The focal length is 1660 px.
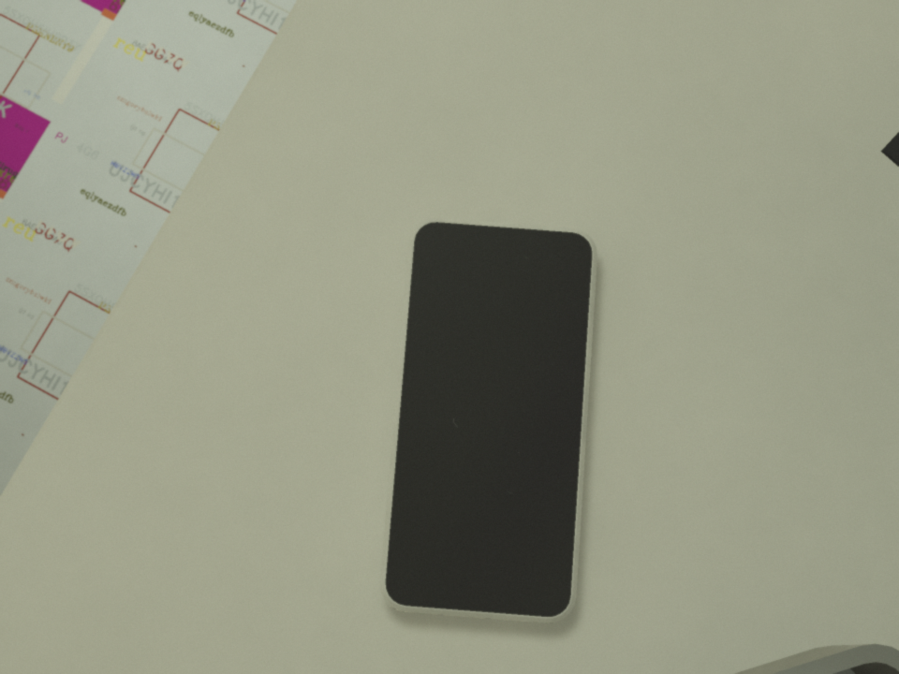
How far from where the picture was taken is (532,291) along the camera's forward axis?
60.8 centimetres

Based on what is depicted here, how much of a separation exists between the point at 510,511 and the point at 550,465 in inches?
0.86

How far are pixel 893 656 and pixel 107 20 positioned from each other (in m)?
0.98

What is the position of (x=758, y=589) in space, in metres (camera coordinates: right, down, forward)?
(0.111, 0.091, 0.596)

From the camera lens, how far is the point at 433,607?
23.08 inches

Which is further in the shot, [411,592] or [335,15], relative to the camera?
[335,15]

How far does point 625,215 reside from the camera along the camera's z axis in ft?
2.04

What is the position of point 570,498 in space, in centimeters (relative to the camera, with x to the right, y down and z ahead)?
(4.3, 5.8, 59.4)

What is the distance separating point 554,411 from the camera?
1.968ft

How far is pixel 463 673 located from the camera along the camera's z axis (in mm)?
590

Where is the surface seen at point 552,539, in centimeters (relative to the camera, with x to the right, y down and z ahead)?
(3.7, 7.2, 59.1)

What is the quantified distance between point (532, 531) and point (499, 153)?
0.471ft

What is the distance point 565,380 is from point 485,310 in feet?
0.13

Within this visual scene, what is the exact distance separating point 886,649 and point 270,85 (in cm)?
30.4

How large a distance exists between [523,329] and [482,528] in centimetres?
7.4

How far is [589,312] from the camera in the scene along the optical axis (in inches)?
23.90

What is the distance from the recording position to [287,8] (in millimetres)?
1343

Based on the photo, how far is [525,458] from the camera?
1.957 feet

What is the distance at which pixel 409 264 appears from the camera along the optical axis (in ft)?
2.00
